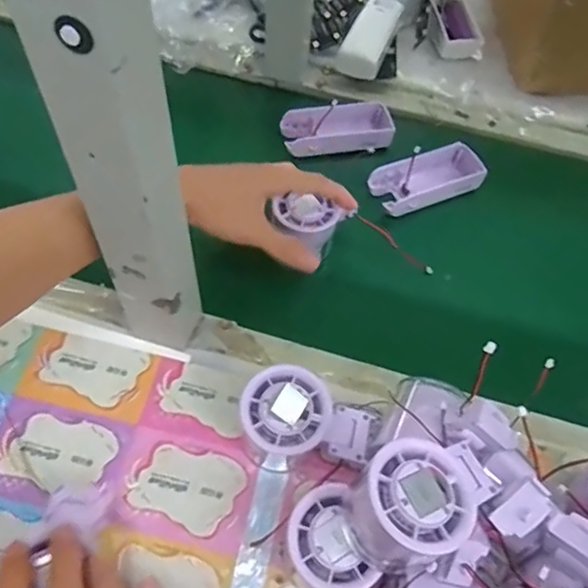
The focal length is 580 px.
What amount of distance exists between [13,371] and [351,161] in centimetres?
35.1

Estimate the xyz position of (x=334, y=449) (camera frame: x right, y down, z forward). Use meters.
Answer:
(0.026, 0.101, 0.373)

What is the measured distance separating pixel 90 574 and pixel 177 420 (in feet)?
0.421

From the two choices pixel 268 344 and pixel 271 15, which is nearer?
pixel 268 344

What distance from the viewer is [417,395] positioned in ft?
1.276

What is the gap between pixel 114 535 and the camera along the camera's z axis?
1.213ft

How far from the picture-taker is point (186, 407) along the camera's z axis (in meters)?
0.416

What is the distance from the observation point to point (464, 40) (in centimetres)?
62.7

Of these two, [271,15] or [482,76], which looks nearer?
[271,15]

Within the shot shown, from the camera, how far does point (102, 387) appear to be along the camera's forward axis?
1.369ft

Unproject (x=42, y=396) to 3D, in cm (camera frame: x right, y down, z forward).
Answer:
(-17.9, 7.3, 41.1)

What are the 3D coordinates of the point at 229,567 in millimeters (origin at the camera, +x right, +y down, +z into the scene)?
(-41, 175, 368)

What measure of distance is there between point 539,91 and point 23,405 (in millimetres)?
586

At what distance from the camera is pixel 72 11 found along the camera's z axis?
21.7 centimetres

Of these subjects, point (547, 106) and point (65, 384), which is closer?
point (65, 384)

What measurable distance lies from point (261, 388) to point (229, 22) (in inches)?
18.06

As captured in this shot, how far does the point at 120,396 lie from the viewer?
0.415 meters

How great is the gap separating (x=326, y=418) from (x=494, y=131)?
0.401 meters

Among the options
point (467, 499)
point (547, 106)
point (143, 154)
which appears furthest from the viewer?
point (547, 106)

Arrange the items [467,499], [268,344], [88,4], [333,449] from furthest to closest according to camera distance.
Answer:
1. [268,344]
2. [333,449]
3. [467,499]
4. [88,4]

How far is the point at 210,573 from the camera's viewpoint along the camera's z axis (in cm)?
36.7

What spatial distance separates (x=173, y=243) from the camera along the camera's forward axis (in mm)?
351

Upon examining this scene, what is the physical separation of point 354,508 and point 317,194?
0.252 m
